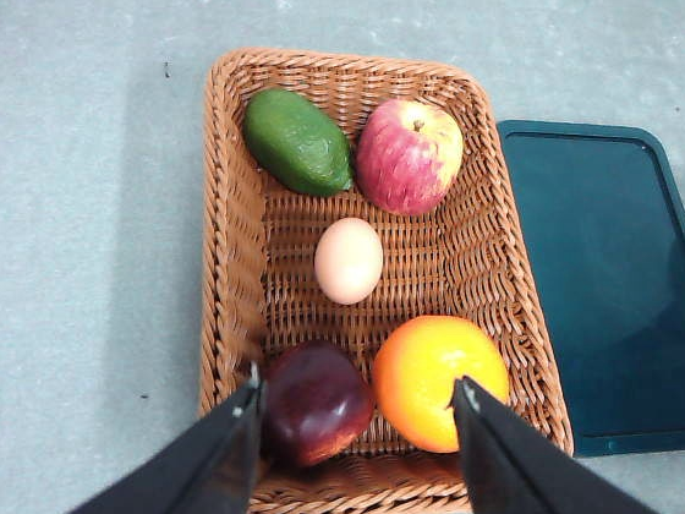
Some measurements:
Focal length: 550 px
farther from camera (the green avocado seen at (297,141) vs the dark purple fruit seen at (314,400)) = green avocado
farther from camera (the tan egg seen at (349,258) vs the spot at pixel (165,154)) = spot at pixel (165,154)
farther from camera (the wicker basket seen at (231,275) vs the spot at pixel (151,225)) = spot at pixel (151,225)
farther from camera (the spot at pixel (571,480) vs the spot at pixel (679,461)) = spot at pixel (679,461)
farther from camera (the spot at pixel (392,359) vs the spot at pixel (591,383)) = spot at pixel (591,383)
camera-to-red-yellow apple seen at (409,156) distance (mm) = 349
